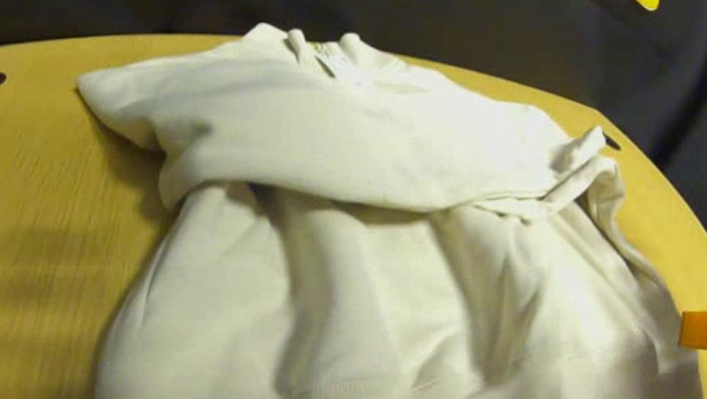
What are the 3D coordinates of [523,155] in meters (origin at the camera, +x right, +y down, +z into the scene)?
(0.163, -0.050, 0.380)

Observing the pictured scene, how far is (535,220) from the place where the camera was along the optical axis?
11.76 inches

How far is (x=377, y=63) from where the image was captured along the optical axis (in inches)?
18.82

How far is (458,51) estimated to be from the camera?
56.7cm

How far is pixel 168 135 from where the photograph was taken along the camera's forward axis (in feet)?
0.774

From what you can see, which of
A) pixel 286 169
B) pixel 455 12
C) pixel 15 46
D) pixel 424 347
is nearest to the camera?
pixel 424 347

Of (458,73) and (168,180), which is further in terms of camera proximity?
(458,73)

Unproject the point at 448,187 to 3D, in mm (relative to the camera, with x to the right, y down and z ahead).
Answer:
(66, -11, 289)

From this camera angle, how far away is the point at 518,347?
0.675 ft

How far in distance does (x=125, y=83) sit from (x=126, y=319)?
0.249 metres

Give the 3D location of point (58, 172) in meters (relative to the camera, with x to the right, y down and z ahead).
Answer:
(-0.183, -0.026, 0.226)

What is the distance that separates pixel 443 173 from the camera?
0.299 meters

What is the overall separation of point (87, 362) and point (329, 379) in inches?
4.16

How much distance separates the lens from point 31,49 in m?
0.369

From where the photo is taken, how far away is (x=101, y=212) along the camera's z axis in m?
0.210

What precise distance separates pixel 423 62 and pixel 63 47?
0.448m

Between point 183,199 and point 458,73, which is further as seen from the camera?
point 458,73

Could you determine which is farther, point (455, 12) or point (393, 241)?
point (455, 12)

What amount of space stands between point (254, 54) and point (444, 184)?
0.257 meters

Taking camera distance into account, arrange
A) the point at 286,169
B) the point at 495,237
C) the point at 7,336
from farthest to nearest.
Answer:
the point at 495,237
the point at 286,169
the point at 7,336

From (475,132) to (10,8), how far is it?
0.506 m

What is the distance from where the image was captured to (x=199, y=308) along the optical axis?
7.04 inches

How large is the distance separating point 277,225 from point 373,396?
114 mm
